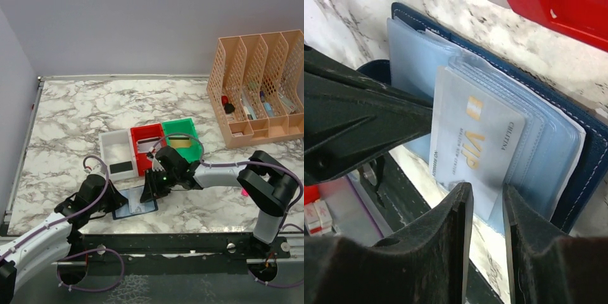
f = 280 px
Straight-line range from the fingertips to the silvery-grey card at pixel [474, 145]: 0.024 metres.
